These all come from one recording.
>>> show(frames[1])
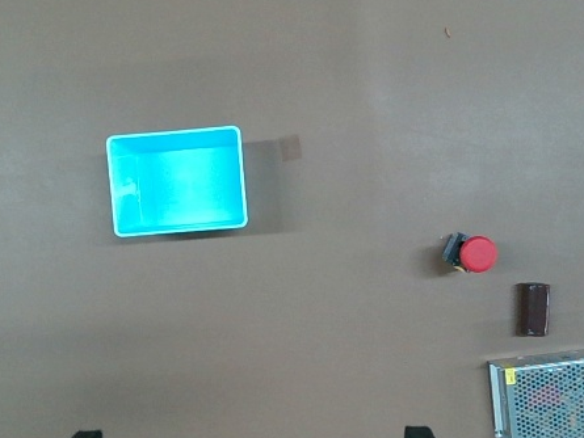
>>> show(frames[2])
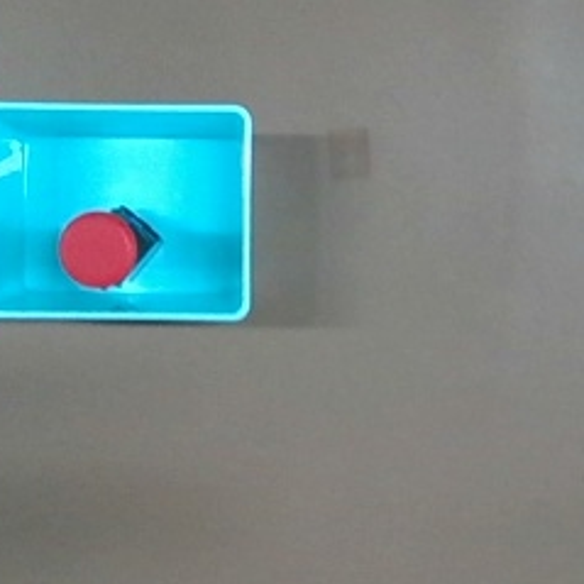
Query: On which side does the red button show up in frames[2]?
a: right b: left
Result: b
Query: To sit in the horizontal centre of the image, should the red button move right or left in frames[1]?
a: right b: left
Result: b
